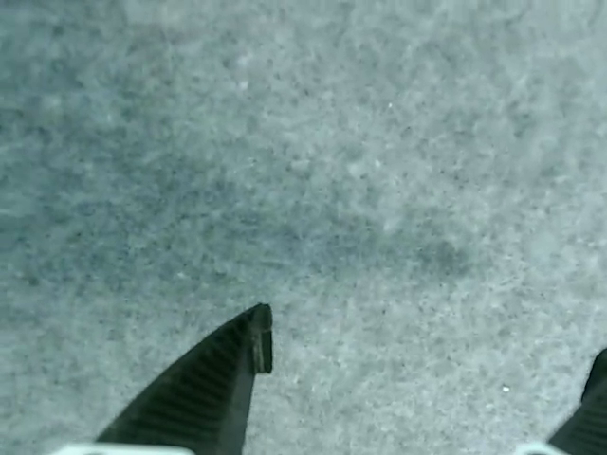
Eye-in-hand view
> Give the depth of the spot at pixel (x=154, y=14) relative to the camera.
Its depth is about 12.4cm.
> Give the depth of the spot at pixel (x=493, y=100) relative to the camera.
Its depth is about 13.3cm.
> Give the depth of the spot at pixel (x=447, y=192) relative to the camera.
Its depth is about 13.6cm.
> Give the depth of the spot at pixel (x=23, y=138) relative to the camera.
Its depth is about 12.6cm.
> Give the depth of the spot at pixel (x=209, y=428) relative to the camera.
Its depth is about 7.9cm.
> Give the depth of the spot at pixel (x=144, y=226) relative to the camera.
Its depth is about 13.2cm.
